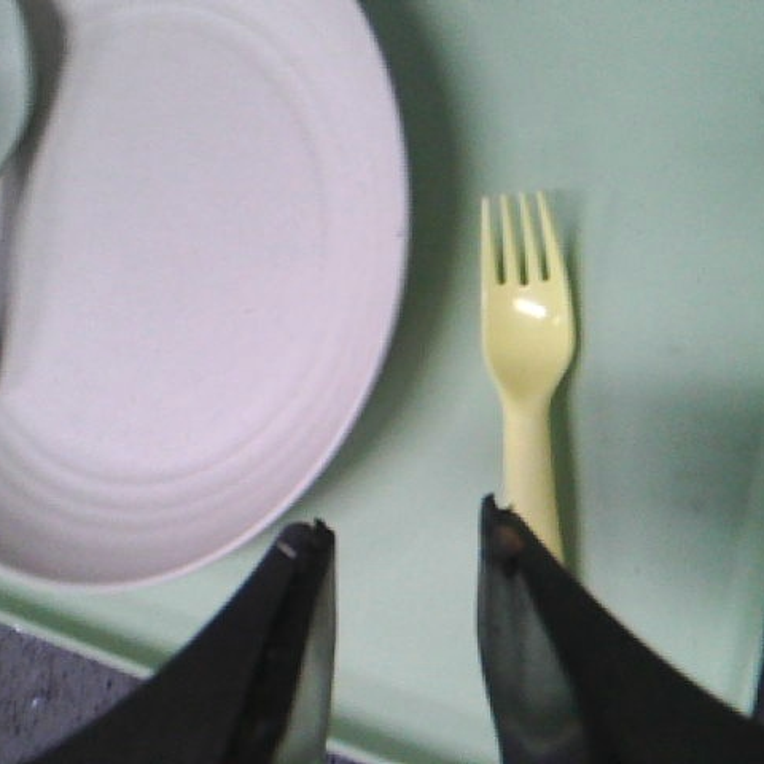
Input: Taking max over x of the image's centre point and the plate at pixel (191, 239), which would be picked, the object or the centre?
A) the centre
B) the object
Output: A)
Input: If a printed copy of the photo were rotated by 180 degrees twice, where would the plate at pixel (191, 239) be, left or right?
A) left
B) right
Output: A)
